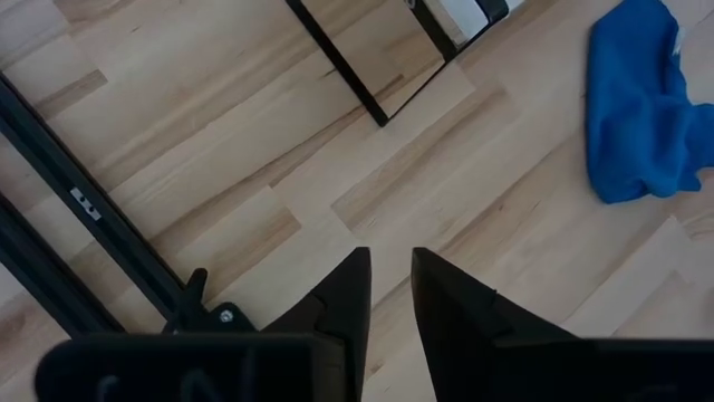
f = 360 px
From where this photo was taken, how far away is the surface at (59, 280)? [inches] 10.3 inches
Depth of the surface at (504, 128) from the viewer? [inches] 13.7 inches
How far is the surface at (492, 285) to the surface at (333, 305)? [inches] 12.2 inches
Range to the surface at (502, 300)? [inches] 2.8 inches
